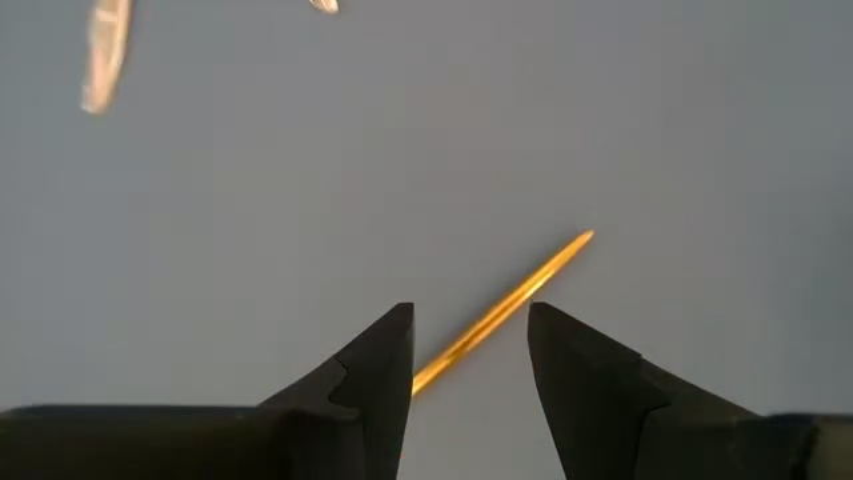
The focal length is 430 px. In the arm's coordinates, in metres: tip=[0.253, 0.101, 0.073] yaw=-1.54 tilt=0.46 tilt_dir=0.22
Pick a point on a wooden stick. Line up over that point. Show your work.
Wooden stick: pixel (500, 314)
Spot straight below the gripper: (472, 306)
Error right in the image ≈ 0.012 m
Error up in the image ≈ -0.003 m
Image right, in the arm's axes = (cos(yaw), sin(yaw)) = (cos(-1.54), sin(-1.54)) = (0.031, -1.000)
Image up, in the arm's axes = (-sin(yaw), cos(yaw)) = (1.000, 0.031)
Move = error right × image right + error up × image up = 0.012 × (0.031, -1.000) + (-0.003) × (1.000, 0.031) = (-0.003, -0.012) m
Target = tip + move = (0.253, 0.101) + (-0.003, -0.012) = (0.250, 0.089) m
Distance to move = √((-0.003)² + (-0.012)²) = 0.012 m
Lined up to begin with (within 0.02 m)? 0.012 < 0.02, so yes
